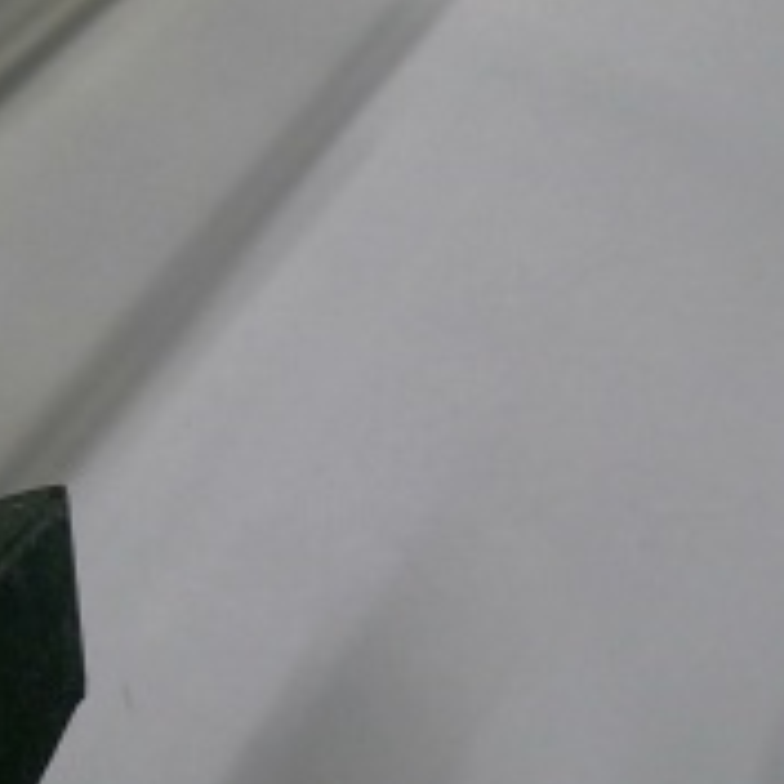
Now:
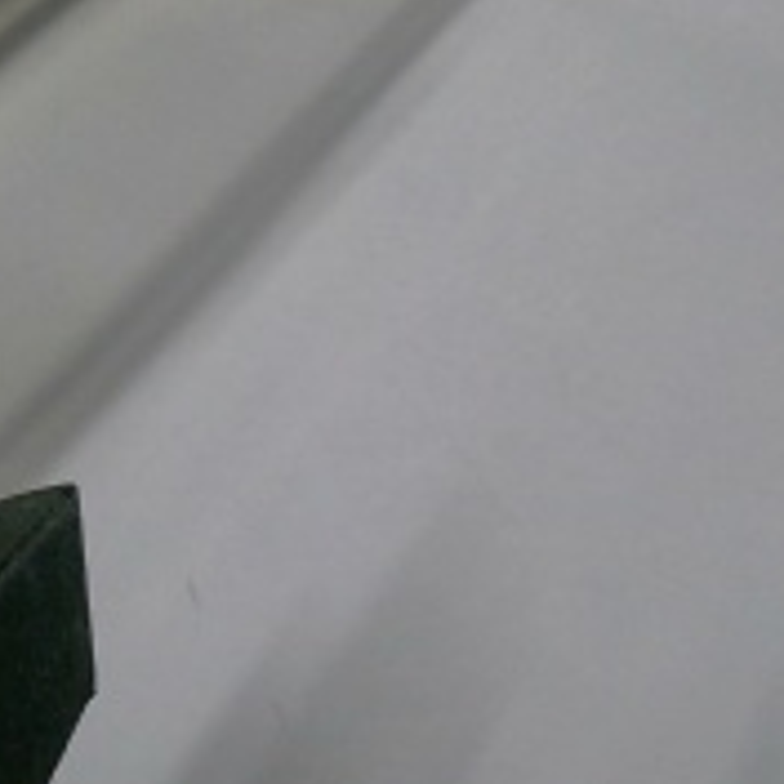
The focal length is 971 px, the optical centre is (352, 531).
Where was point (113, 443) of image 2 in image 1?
hidden
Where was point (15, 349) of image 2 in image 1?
out of view
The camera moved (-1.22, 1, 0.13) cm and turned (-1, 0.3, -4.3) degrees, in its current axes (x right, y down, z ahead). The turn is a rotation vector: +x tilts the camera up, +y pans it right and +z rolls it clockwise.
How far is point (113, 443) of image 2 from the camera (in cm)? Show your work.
Match in image 1: hidden, so can't triangulate
Estimated depth ≈ 16.4 cm
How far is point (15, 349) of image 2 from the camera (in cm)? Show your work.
Match in image 1: out of view, so can't triangulate
Estimated depth ≈ 17.1 cm
